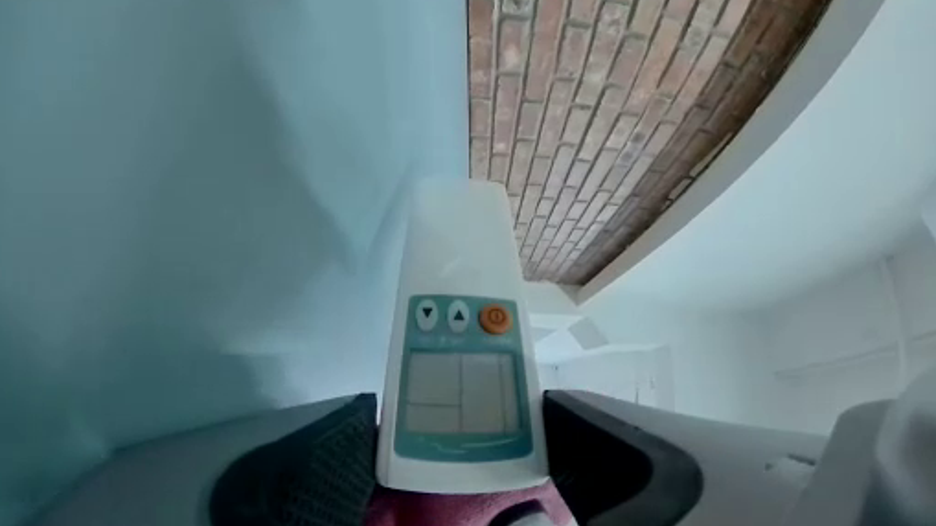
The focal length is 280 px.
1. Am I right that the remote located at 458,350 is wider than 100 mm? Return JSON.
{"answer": false}
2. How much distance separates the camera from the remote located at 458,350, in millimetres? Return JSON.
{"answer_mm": 94}
